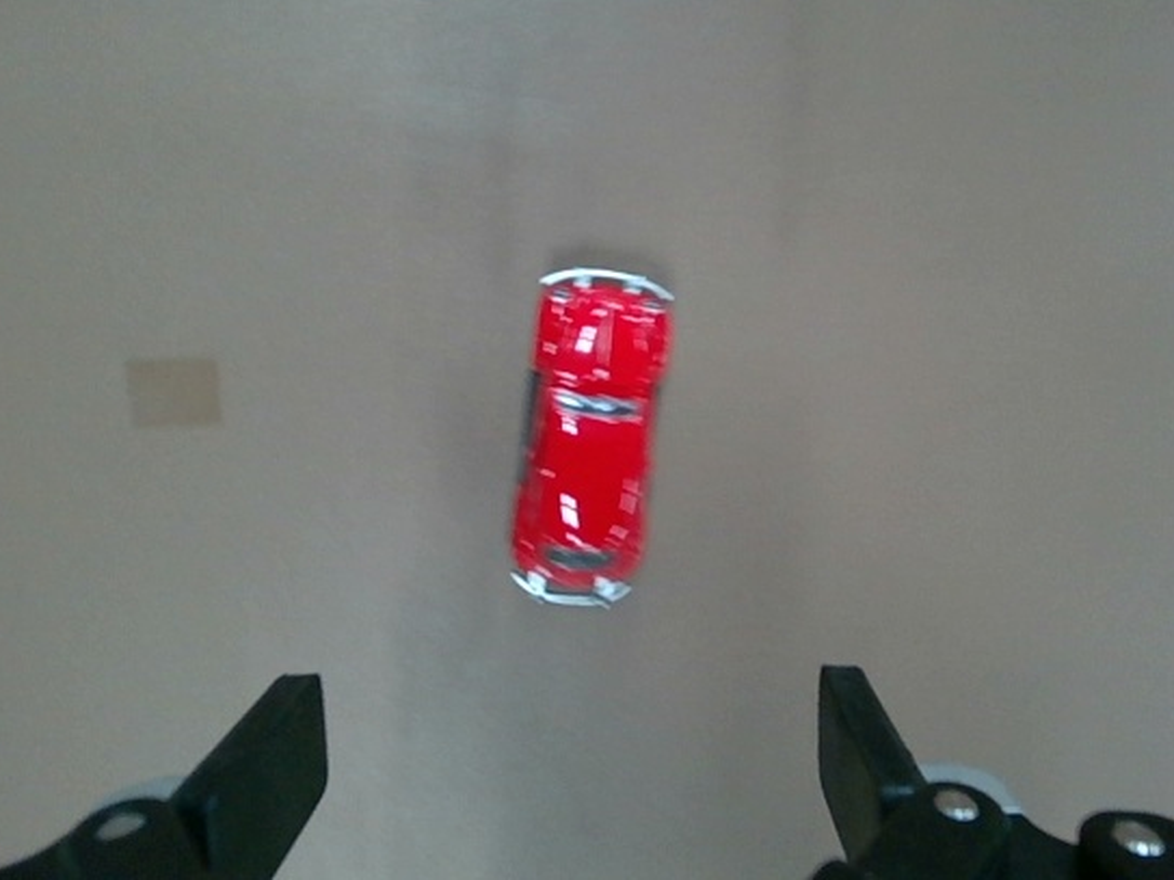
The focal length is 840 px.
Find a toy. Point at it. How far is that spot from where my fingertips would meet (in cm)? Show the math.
Where the fingertips would meet: pixel (576, 687), depth: about 16.4 cm
Toy: pixel (591, 440), depth: about 27.0 cm
Forward = object depth - fingertip depth = 27.0 - 16.4 = 10.6 cm
Right of the fingertips: about -0.2 cm
Down from the fingertips: about -4.0 cm
Total distance = sqrt(forward^2 + right^2 + down^2) = sqrt(10.6^2 + (-0.2)^2 + (-4.0)^2) = 11.3 cm
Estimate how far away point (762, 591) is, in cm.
31.4
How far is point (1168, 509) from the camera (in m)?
0.33
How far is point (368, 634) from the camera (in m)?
0.30
